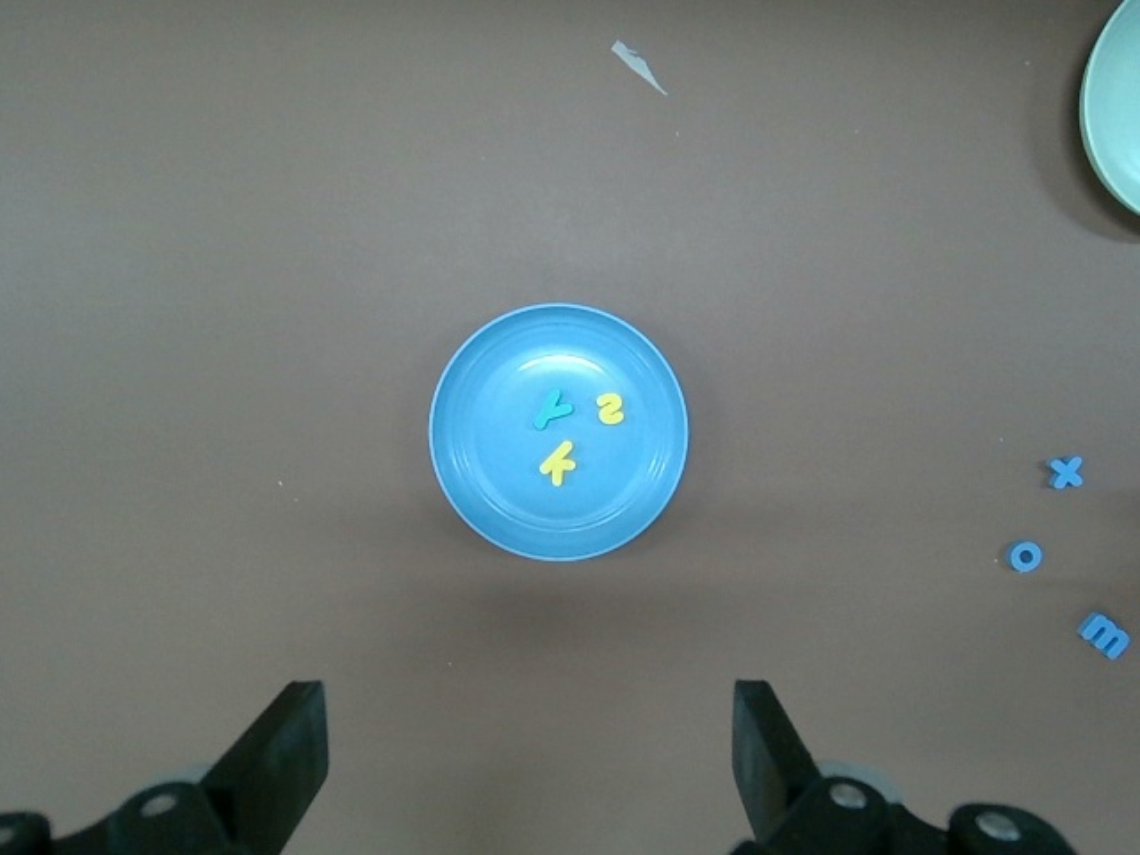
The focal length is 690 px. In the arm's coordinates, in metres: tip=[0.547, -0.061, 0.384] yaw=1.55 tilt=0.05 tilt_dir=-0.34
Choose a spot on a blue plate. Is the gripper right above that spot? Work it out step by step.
Blue plate: pixel (560, 423)
Spot straight below the gripper: (570, 448)
Offset right in the picture ≈ -0.008 m
Offset up in the picture ≈ 0.020 m
Picture right, in the arm's axes = (cos(yaw), sin(yaw)) = (cos(1.55), sin(1.55)) = (0.021, 1.000)
Picture up, in the arm's axes = (-sin(yaw), cos(yaw)) = (-1.000, 0.021)
Move = offset right * picture right + offset up * picture up = -0.008 * (0.021, 1.000) + 0.020 * (-1.000, 0.021) = (-0.020, -0.008) m
New position = tip + move = (0.547, -0.061) + (-0.020, -0.008) = (0.527, -0.069) m
Length of the move = sqrt((-0.020)^2 + (-0.008)^2) = 0.022 m
Lined up (within 0.02 m)? 0.022 >= 0.02, so no
